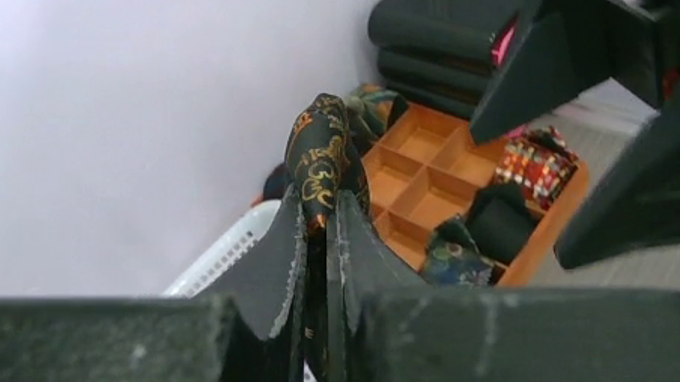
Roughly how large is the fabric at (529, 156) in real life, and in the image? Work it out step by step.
Real size ≈ 8.0 cm
Opposite edges: (507, 142), (568, 181)
Size in the image = sqrt((568 - 507)^2 + (181 - 142)^2) = 72 px
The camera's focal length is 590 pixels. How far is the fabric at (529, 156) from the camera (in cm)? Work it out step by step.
Depth = focal length * real size / size in the image = 590 * 8.0 / 72 = 65.6 cm
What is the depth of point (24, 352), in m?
0.032
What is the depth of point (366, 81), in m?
0.890
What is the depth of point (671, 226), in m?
0.212
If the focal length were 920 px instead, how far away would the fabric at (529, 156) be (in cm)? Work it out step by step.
Depth = focal length * real size / size in the image = 920 * 8.0 / 72 = 102.2 cm
